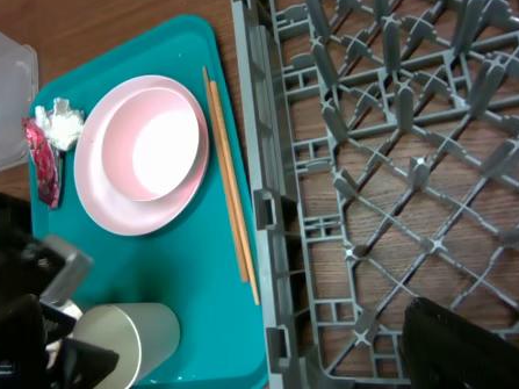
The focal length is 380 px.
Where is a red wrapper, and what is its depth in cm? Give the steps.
Pixel: (45, 160)
Endpoints: (36, 124), (55, 207)
Apparent size = √((55 - 36)² + (207 - 124)²) = 85 px
True size ≈ 11.3 cm
Distance from the camera = focal length × true size / apparent size = 380 × 11.3 / 85 = 50.5 cm
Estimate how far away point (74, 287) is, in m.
0.294
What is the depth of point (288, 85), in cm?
37.8
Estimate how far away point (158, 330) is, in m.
0.350
